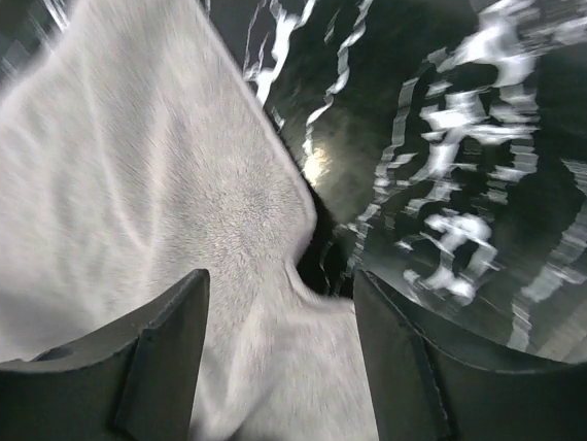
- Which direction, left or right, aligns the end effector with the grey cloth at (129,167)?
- Left.
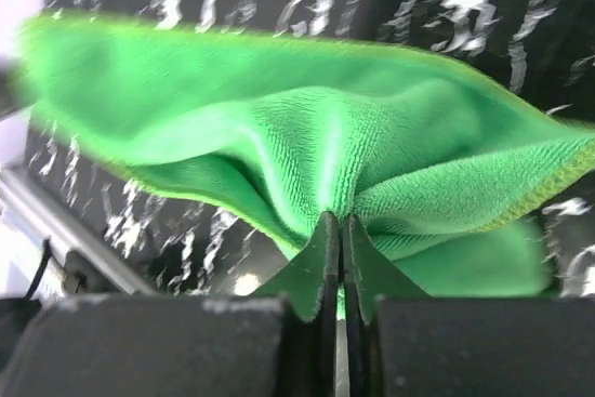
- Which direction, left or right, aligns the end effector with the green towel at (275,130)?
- Left.
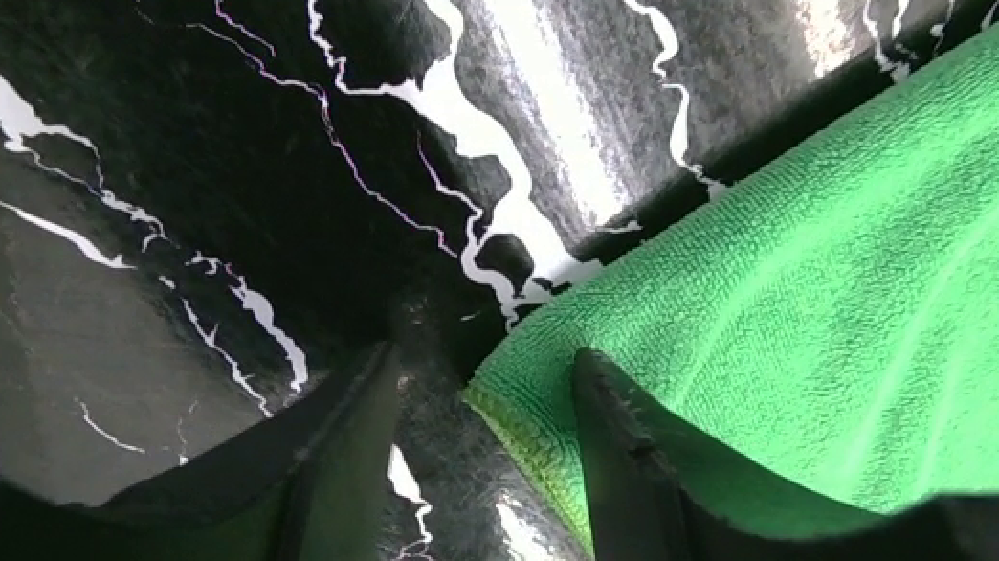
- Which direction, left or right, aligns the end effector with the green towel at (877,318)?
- Right.
